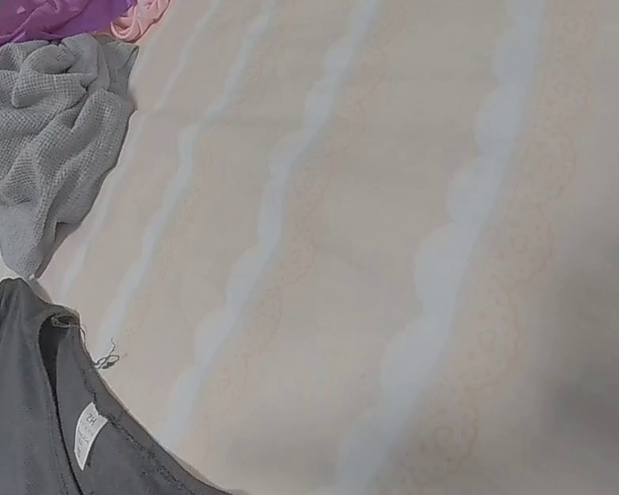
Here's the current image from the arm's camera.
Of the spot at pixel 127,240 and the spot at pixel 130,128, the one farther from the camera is the spot at pixel 130,128.
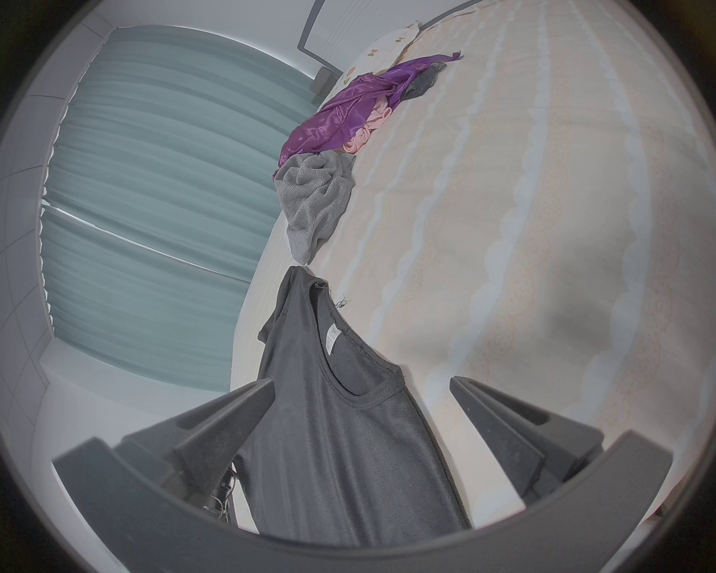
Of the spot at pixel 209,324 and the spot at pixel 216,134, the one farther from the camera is the spot at pixel 209,324.
